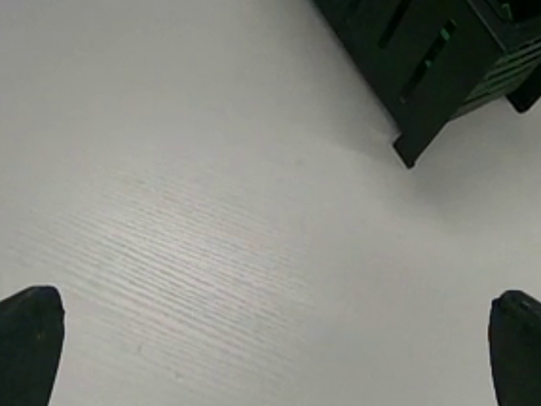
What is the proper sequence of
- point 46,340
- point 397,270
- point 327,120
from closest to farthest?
1. point 46,340
2. point 397,270
3. point 327,120

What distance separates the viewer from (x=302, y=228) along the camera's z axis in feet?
1.441

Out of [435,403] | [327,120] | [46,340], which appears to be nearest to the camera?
[46,340]

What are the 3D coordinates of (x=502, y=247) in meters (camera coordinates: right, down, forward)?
(0.145, 0.028, 0.458)

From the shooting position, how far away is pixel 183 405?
38.6 cm

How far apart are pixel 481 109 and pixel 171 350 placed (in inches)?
10.33

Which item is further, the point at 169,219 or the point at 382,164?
the point at 382,164

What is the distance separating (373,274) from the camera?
436 mm

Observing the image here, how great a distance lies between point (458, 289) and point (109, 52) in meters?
0.258

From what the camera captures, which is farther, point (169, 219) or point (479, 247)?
point (479, 247)

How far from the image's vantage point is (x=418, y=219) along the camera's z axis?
0.456 m

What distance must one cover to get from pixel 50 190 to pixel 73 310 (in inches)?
2.79

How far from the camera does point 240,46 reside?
1.585 feet

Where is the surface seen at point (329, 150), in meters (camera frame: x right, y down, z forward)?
(0.037, -0.032, 0.464)

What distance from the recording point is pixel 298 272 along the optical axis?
0.427 meters

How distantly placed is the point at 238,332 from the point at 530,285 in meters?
0.185

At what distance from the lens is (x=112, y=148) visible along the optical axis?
438mm

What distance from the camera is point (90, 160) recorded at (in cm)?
43.2

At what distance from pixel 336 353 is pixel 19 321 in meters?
0.301

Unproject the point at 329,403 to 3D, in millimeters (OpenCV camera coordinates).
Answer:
(32, 109, 400)

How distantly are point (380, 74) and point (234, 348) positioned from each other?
0.186 m

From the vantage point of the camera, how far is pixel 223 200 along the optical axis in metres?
0.437

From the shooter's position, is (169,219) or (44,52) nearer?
(169,219)
